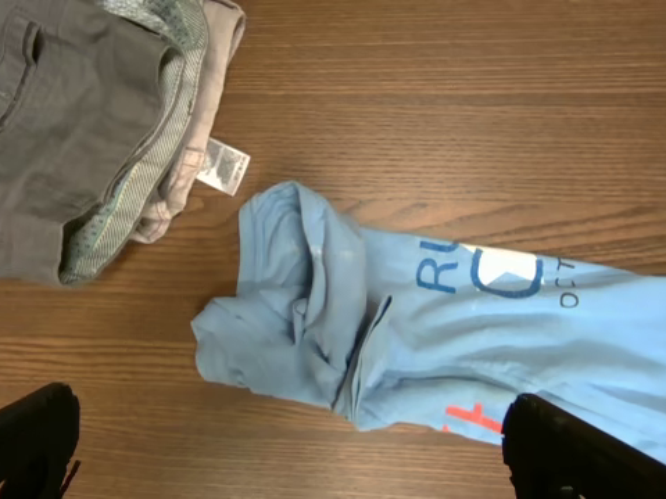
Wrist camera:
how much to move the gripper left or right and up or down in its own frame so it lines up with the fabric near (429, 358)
3.9 in right; 5.7 in down

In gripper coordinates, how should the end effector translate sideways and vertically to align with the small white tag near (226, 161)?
2.2 in left; 1.1 in down

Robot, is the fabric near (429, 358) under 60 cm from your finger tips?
yes

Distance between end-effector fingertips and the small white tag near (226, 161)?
12.1 in

